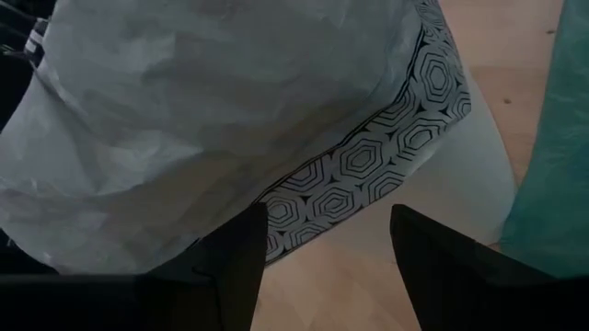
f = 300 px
Looking at the image, how far left or right of the fingertips is the hem near (369, 175)? Use a full sentence. Measured sideways from the fingers, the position of the hem near (369, 175) is 0.015 m to the right.
Going by the picture from the wrist, should the gripper shift up or shift down to point at the hem near (369, 175)? Use a full sentence. To point right at the hem near (369, 175), the image-frame shift for the gripper is up.
